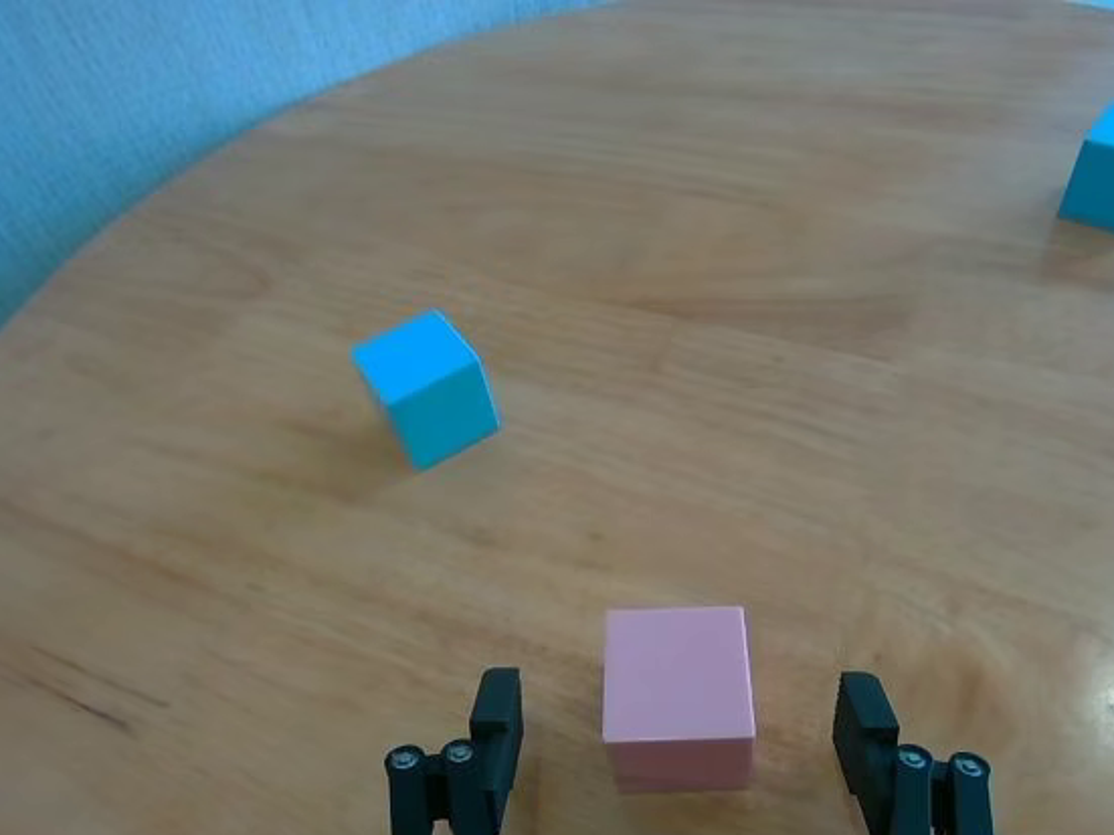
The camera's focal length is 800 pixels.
distance camera the pink cube near x=676, y=666
~6.3 inches.
Edge to edge, how wide is the pink cube near x=676, y=666?
~1.1 inches.
